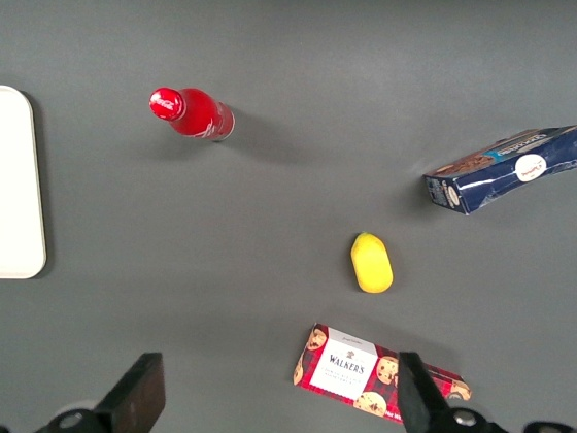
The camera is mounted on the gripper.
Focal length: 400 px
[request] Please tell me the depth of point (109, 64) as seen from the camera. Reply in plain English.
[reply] The camera is separated from point (109, 64) by 53.1 centimeters.
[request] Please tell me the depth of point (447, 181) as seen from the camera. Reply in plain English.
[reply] The camera is separated from point (447, 181) by 42.8 centimeters.
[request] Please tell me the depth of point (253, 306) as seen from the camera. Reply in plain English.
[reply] The camera is separated from point (253, 306) by 56.9 centimeters.
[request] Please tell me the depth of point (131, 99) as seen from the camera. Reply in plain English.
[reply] The camera is separated from point (131, 99) by 53.6 centimeters.
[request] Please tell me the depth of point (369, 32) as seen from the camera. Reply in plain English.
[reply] The camera is separated from point (369, 32) by 51.3 centimeters.
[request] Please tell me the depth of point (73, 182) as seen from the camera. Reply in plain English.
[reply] The camera is separated from point (73, 182) by 55.5 centimeters.
